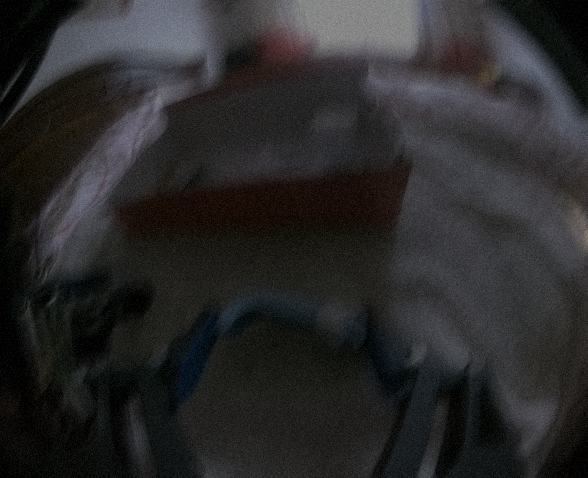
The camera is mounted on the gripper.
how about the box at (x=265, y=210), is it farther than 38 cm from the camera no
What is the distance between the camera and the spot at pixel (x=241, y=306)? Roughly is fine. 11 cm
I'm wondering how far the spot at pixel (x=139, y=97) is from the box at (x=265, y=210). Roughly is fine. 140 cm
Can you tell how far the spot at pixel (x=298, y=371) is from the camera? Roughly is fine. 11 cm
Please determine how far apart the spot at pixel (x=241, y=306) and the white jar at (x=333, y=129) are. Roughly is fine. 16 cm
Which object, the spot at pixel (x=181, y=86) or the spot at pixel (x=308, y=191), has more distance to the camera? the spot at pixel (x=181, y=86)
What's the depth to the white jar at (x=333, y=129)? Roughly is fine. 17 cm
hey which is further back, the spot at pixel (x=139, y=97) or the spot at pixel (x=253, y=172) the spot at pixel (x=139, y=97)
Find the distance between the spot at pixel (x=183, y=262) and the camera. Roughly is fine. 17 cm
